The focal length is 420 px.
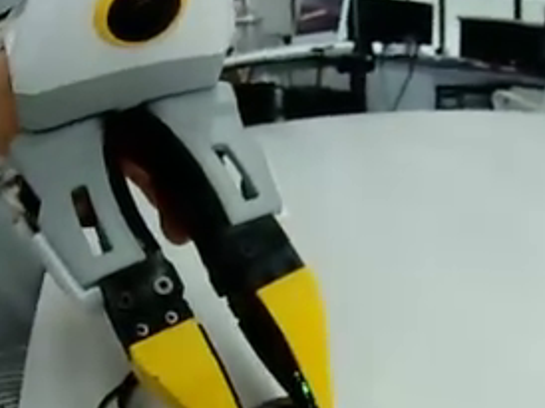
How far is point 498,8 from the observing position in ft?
9.114

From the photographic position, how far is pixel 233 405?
0.348 ft

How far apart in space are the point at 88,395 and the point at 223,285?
9.0cm

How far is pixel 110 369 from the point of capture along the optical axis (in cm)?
17.7

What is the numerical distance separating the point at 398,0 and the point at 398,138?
7.392 feet

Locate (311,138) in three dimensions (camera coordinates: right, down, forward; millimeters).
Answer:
(48, -85, 538)

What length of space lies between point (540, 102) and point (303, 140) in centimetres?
137.4

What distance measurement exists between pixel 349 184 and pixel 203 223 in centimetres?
24.8

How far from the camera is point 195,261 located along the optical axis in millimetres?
264

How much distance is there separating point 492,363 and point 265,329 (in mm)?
109

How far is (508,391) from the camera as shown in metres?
0.143

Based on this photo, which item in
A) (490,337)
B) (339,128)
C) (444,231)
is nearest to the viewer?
(490,337)

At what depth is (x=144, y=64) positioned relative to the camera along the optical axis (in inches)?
4.80

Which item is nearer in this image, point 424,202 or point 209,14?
point 209,14

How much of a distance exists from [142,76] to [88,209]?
4.5 centimetres

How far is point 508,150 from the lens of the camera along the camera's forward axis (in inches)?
19.13

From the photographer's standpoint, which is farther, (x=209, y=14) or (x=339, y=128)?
(x=339, y=128)

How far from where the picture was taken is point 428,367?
6.38 inches

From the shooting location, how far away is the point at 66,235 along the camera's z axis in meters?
0.115

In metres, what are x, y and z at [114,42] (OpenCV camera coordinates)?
(-0.045, -0.048, 0.109)

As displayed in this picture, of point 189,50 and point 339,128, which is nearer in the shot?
point 189,50

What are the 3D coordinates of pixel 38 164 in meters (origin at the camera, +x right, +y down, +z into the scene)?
(-0.075, -0.016, 0.122)

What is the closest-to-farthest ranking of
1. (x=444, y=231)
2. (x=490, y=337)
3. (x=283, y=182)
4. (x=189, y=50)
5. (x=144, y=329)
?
(x=144, y=329), (x=189, y=50), (x=490, y=337), (x=444, y=231), (x=283, y=182)
